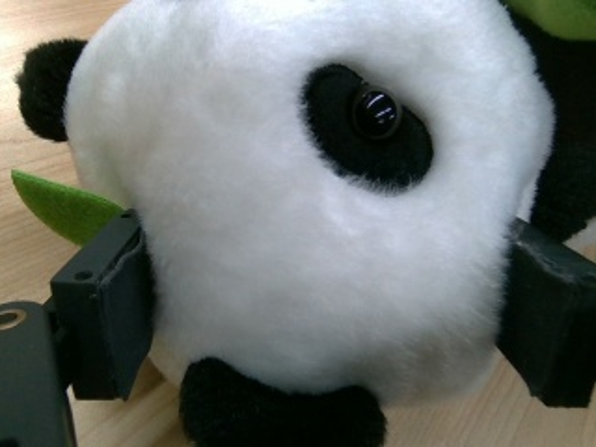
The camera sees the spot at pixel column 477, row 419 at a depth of 0.150 m.
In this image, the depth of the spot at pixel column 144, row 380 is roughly 0.122 m.
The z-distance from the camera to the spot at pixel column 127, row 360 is 0.074 m.
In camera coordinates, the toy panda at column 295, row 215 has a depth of 0.081 m.
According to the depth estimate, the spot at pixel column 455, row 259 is 0.082 m from the camera.
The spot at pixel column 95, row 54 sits 0.087 m from the camera.
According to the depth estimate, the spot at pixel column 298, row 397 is 0.075 m from the camera.
